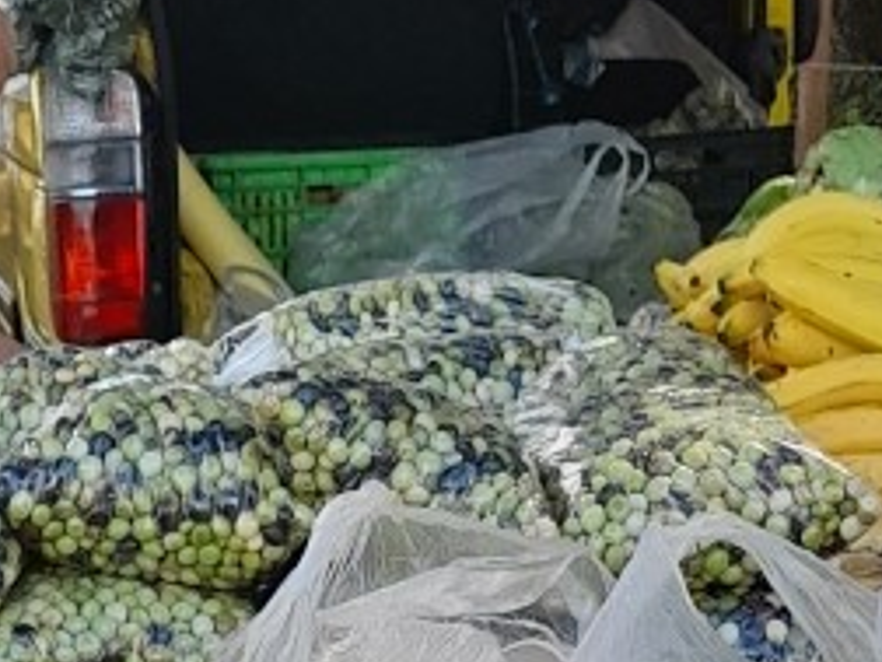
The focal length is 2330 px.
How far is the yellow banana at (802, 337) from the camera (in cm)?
344.5
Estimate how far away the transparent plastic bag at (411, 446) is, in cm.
201.2
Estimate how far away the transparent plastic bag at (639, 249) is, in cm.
470.7
